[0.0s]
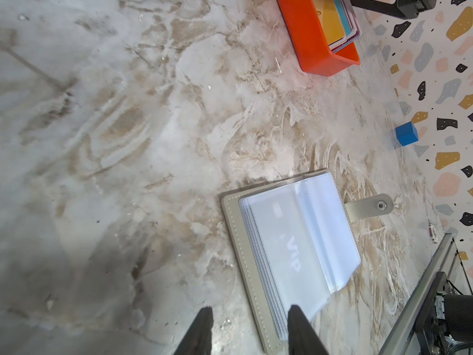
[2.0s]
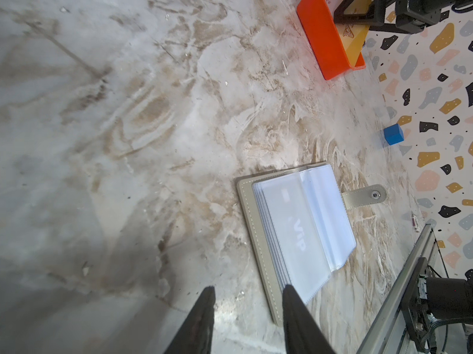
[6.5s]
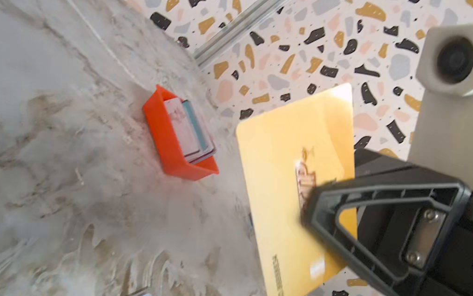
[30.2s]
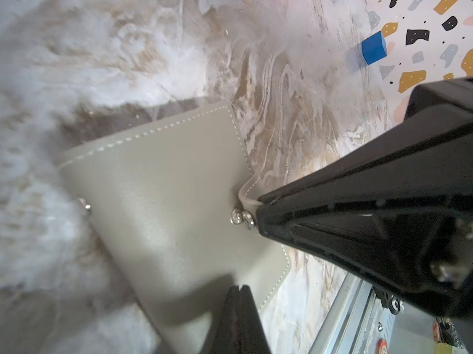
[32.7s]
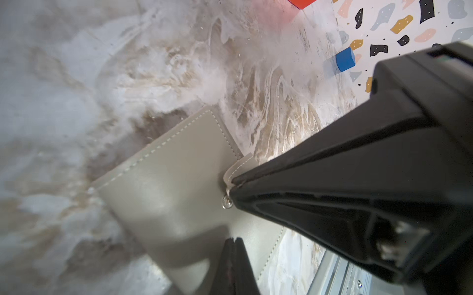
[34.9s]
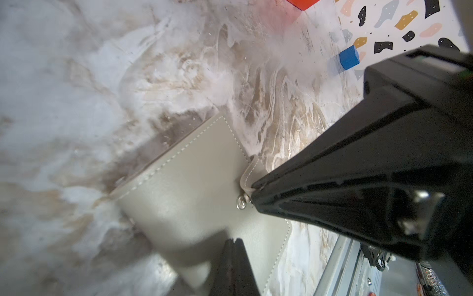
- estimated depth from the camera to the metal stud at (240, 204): 10.5 centimetres
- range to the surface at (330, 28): 39.3 centimetres
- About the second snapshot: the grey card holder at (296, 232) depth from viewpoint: 16.4 centimetres
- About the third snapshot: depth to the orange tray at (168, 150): 44.7 centimetres
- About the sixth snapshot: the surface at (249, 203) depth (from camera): 11.0 centimetres
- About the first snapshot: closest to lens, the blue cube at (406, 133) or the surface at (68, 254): the surface at (68, 254)
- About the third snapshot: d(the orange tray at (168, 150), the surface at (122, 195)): 10.7 centimetres
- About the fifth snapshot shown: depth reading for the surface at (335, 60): 39.2 centimetres
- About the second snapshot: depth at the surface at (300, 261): 15.7 centimetres
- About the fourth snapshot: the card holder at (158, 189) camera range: 7.6 centimetres
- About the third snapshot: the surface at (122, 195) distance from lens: 35.4 centimetres
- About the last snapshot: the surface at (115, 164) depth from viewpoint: 8.2 centimetres
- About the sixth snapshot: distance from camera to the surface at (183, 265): 8.1 centimetres
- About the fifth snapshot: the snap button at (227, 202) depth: 10.0 centimetres
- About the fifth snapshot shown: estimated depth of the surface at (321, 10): 37.5 centimetres
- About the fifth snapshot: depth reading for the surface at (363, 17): 47.9 centimetres
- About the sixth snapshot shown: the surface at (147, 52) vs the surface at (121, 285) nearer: the surface at (121, 285)
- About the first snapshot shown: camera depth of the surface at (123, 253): 11.5 centimetres
